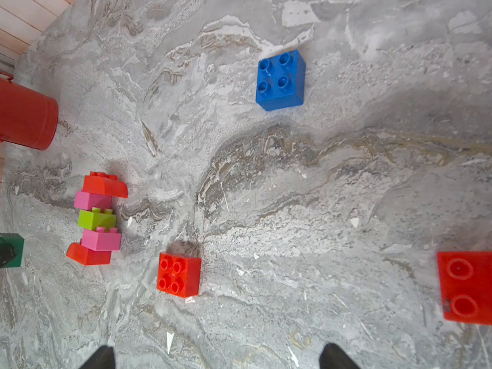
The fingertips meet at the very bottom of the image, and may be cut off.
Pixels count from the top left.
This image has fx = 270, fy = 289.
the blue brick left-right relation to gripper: right
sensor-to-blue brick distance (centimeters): 20
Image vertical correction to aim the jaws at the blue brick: up
